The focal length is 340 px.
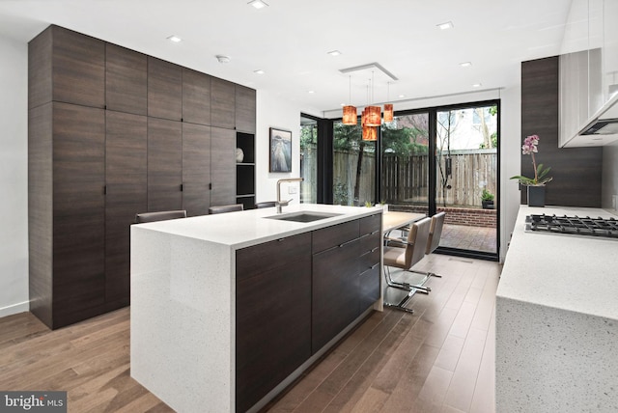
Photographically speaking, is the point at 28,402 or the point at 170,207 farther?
the point at 170,207

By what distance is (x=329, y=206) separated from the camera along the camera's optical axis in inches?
133

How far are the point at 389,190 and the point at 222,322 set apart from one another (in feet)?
16.8

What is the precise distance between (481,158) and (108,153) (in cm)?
514

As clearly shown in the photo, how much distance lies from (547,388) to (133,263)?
6.86ft

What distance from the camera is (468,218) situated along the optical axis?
18.5 feet

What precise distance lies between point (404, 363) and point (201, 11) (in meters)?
3.04

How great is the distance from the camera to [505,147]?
502 cm

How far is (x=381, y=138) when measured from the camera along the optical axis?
20.9ft

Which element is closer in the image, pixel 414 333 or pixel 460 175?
pixel 414 333

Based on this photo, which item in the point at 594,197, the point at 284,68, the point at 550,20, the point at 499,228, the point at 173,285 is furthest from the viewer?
the point at 499,228

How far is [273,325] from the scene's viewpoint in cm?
189

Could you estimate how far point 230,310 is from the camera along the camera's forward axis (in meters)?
1.60

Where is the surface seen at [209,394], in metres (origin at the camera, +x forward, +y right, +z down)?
(1.71, -0.50, 0.93)

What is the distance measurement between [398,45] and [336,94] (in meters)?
2.02

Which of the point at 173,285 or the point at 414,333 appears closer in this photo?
the point at 173,285

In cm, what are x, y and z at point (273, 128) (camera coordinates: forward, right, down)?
(542, -55, -122)

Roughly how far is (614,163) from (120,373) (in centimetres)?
401

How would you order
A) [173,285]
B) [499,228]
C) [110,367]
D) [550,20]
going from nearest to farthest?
[173,285]
[110,367]
[550,20]
[499,228]

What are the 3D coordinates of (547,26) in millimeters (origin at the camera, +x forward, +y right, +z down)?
(2939, 2040, -1537)

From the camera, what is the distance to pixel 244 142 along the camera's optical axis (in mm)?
5152

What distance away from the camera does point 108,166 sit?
3.29 m

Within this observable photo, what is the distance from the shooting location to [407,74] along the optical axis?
171 inches
